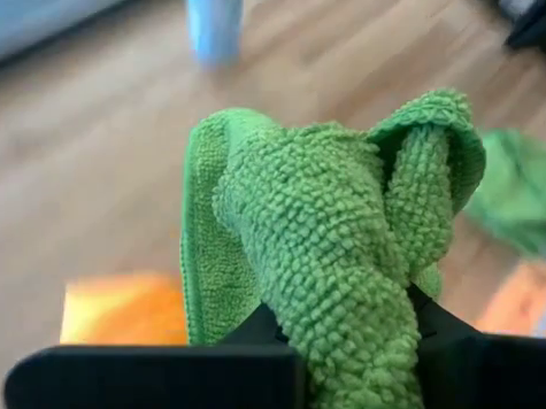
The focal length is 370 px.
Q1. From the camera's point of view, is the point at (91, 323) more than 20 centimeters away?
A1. Yes.

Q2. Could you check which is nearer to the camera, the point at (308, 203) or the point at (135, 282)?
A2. point at (308, 203)

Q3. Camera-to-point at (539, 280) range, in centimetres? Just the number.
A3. 36.9

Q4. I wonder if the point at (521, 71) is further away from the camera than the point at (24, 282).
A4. Yes.

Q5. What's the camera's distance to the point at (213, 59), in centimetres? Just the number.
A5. 45.3

